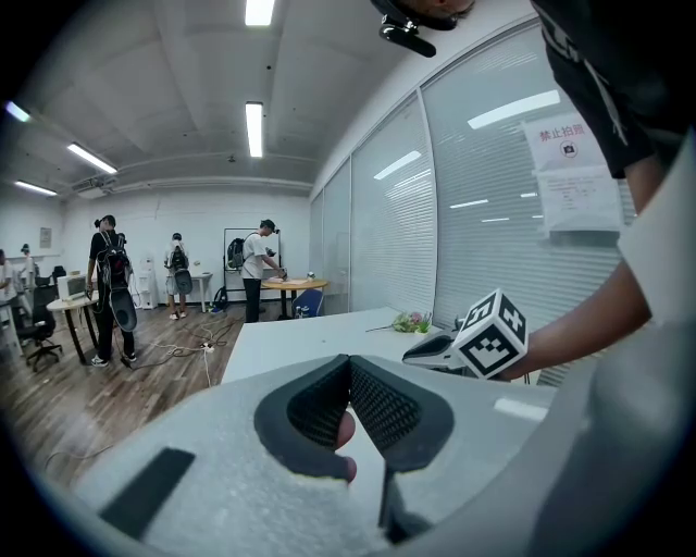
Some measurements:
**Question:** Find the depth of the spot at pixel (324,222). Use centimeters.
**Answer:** 272.1 cm

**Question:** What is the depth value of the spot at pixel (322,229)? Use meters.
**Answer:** 2.840 m

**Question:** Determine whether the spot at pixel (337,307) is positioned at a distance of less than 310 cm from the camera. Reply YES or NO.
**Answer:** YES

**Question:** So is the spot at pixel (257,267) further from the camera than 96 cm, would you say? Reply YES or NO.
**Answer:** YES

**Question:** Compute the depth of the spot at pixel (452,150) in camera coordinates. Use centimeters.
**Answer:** 68.7 cm

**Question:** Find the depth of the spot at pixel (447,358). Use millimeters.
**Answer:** 204 mm

